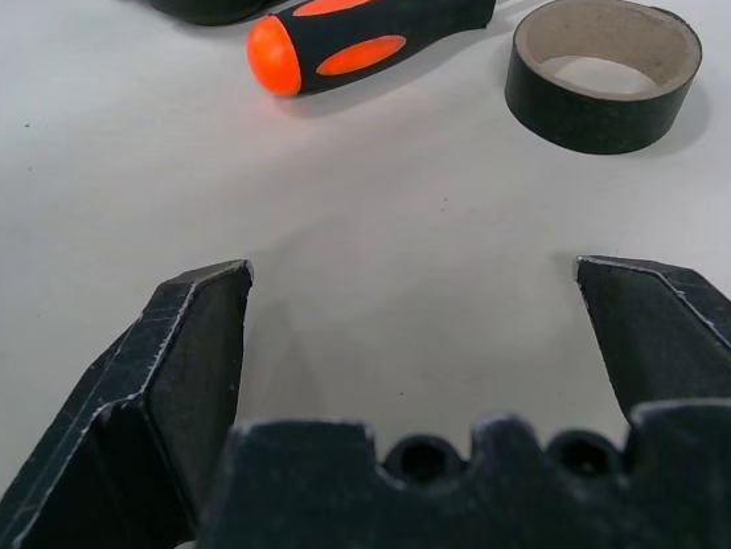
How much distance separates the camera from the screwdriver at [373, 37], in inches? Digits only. 6.0
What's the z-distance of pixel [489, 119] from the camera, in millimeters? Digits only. 154
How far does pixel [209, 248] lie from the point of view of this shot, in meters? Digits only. 0.128
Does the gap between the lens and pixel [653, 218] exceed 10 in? no
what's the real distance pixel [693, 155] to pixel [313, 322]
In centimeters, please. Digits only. 11.3
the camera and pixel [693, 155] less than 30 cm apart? yes
